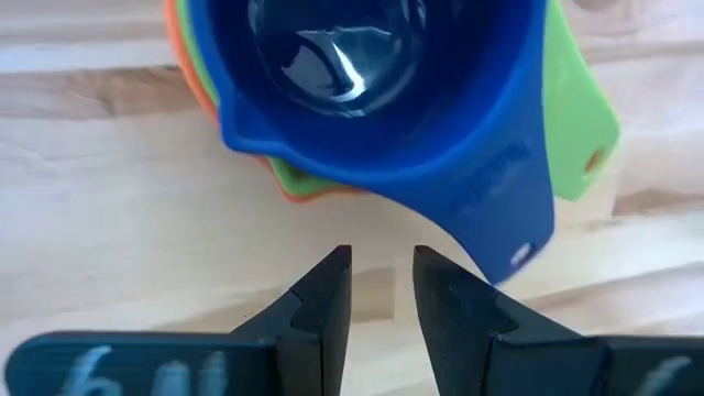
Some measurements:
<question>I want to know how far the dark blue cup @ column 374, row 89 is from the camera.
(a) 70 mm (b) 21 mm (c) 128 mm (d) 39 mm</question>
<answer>c</answer>
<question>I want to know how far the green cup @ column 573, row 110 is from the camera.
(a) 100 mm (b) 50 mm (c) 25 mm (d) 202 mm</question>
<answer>a</answer>
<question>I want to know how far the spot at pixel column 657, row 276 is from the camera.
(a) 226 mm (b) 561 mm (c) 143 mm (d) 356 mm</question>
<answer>a</answer>
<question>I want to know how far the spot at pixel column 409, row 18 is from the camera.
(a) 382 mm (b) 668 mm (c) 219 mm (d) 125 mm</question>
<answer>d</answer>
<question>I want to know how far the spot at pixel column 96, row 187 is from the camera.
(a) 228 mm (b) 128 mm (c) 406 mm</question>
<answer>b</answer>
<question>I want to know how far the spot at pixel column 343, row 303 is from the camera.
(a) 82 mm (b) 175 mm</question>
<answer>a</answer>
